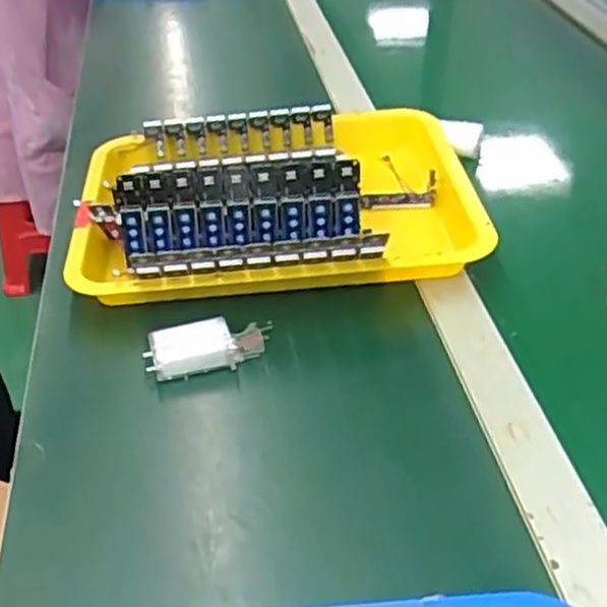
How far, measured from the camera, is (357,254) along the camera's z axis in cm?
57.2

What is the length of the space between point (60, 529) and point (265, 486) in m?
0.127

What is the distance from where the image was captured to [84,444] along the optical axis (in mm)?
486

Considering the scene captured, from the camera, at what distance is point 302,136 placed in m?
0.780

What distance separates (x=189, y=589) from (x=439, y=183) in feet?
1.381

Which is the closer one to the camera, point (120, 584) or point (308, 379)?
point (120, 584)

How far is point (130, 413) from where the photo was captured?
51.0 cm

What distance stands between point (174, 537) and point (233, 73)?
1.122 meters

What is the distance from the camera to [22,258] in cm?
190.2

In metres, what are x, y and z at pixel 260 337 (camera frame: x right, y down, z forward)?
(-0.031, 0.024, 0.548)

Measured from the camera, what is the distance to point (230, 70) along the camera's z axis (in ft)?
4.568

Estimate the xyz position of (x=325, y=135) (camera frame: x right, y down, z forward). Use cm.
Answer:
(2.0, -16.6, 78.1)

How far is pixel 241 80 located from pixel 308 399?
3.325ft

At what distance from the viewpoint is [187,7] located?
52.54 inches

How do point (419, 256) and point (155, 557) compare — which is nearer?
point (155, 557)

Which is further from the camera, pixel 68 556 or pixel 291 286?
pixel 291 286

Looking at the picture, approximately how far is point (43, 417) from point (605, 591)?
1.140 feet

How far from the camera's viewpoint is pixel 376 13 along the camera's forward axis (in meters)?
2.357

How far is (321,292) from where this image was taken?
614mm

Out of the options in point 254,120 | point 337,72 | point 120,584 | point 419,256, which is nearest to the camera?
point 120,584

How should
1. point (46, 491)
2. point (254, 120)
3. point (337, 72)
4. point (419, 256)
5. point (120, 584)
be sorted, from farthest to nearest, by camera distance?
point (337, 72), point (254, 120), point (419, 256), point (46, 491), point (120, 584)

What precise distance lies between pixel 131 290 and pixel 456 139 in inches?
14.50

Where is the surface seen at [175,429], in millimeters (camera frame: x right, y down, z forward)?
(-85, 84, 497)
